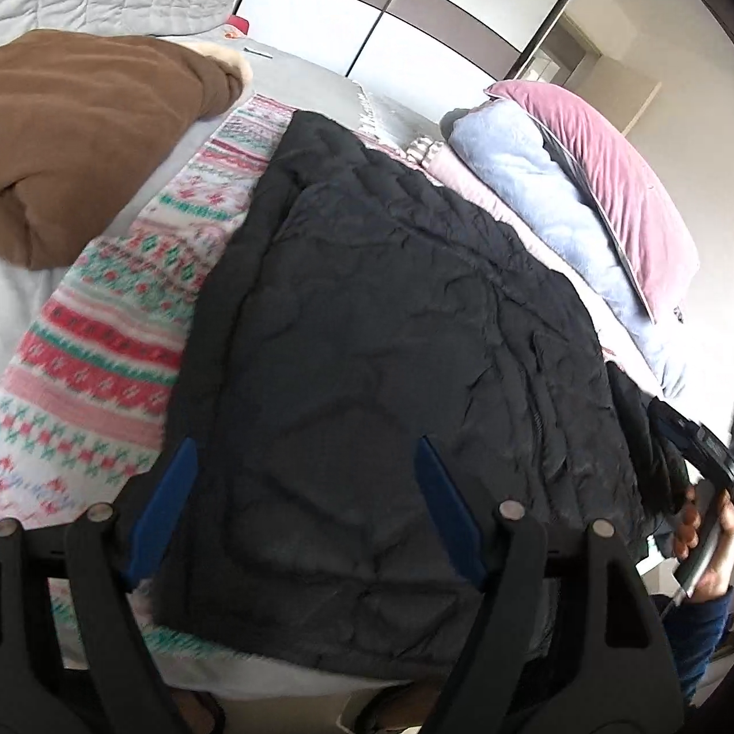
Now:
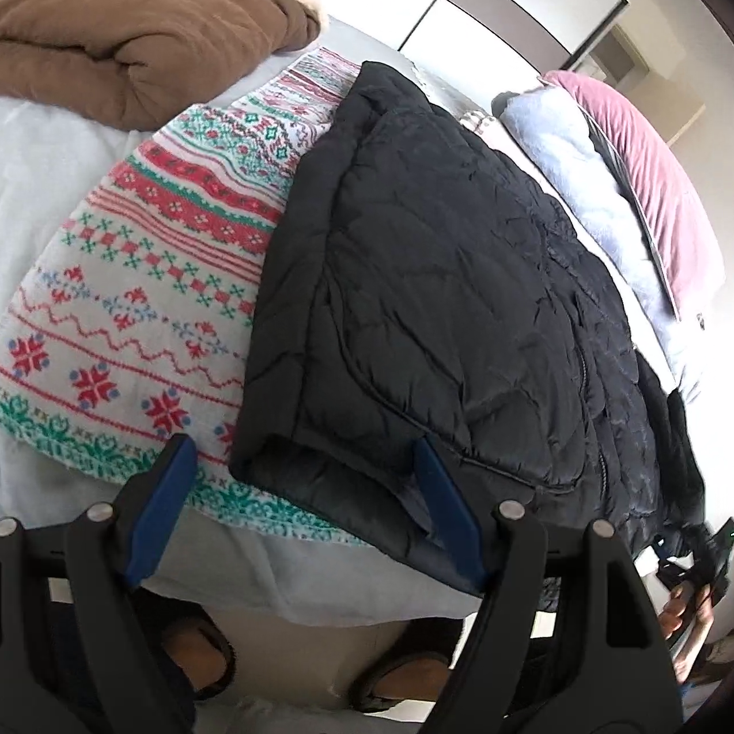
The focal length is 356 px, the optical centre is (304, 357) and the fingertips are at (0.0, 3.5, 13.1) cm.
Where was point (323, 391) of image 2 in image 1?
[208, 577]
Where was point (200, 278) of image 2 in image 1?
[109, 455]
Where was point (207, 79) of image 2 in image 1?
[105, 200]
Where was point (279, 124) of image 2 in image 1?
[181, 241]
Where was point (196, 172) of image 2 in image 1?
[96, 329]
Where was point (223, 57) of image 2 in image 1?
[120, 168]
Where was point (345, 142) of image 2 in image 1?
[254, 245]
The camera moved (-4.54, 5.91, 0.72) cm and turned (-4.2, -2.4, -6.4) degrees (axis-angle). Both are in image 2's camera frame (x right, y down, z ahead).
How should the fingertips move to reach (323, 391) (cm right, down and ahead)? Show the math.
Same point in image 1: (208, 577)
Lens distortion: too large to triangulate
Depth by eye ≈ 12.2 cm
Right of the camera = (x − centre x) × depth ÷ focal length = (323 − 304) × 12.2 ÷ 356 = 0.7 cm
Down from the camera = (y − centre y) × depth ÷ focal length = (391 − 357) × 12.2 ÷ 356 = 1.2 cm
From the fingertips = (right, down, depth) − fingertips = (0.7, 1.2, 12.2) − (0.0, 3.5, 13.1) = (0.7, -2.3, -0.9) cm
Between the fingers? no
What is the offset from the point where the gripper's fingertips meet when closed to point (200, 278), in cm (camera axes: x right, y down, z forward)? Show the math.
Same point in image 1: (109, 455)
Lens distortion: too large to triangulate
Depth by eye ≈ 14.7 cm
Right of the camera ≈ -4.5 cm
Down from the camera ≈ -3.4 cm
From the fingertips = (right, down, depth) − fingertips = (-4.5, -3.4, 14.7) − (0.0, 3.5, 13.1) = (-4.5, -6.9, 1.6) cm
Between the fingers? no
